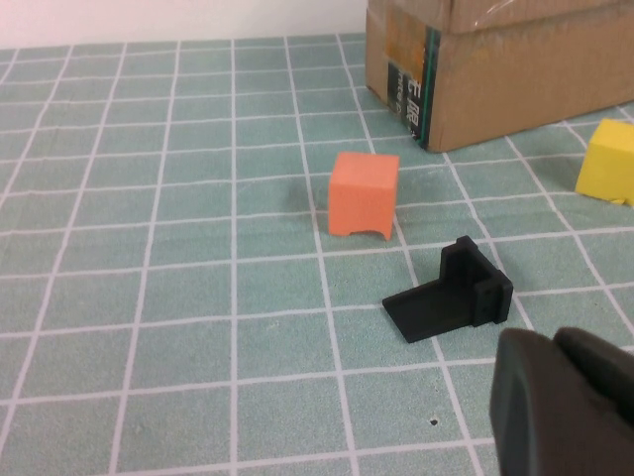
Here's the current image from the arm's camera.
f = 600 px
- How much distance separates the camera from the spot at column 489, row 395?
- 26.7 centimeters
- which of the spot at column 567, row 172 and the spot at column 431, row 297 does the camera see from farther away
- the spot at column 567, row 172
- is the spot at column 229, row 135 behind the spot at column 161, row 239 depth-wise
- yes
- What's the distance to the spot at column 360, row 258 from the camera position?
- 33.5 centimeters
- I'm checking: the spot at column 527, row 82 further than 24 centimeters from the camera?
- yes
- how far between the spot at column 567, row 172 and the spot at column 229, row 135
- 23.3 centimeters
